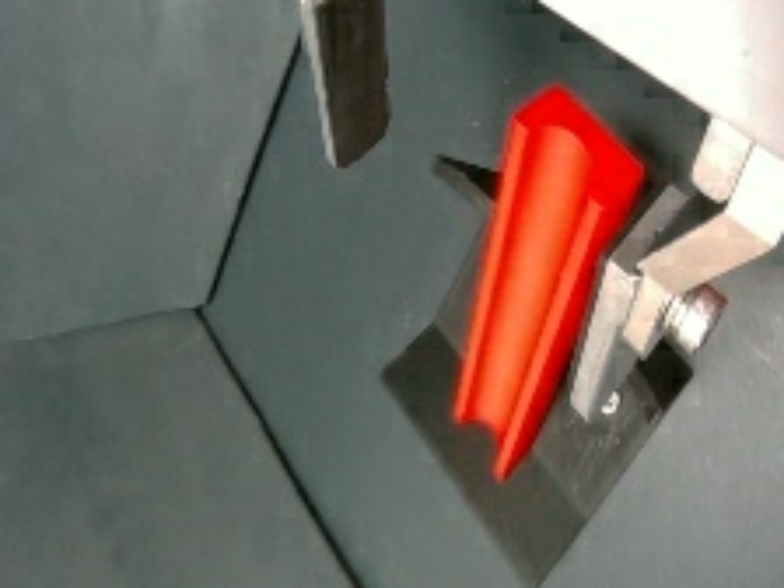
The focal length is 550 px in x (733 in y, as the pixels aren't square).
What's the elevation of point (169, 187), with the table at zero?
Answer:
It's 4.0cm up.
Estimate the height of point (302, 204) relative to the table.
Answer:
Its height is 0.0cm.
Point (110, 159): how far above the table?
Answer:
Its height is 6.8cm.
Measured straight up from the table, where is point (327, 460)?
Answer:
It's 0.0cm up.
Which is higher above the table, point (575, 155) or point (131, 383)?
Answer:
It's point (575, 155).
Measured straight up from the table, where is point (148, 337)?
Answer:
Its height is 3.2cm.
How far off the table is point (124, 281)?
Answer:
It's 4.7cm up.
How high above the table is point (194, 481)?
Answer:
It's 4.5cm up.
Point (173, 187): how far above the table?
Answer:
Its height is 3.8cm.
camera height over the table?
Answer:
The camera is at 27.5cm.
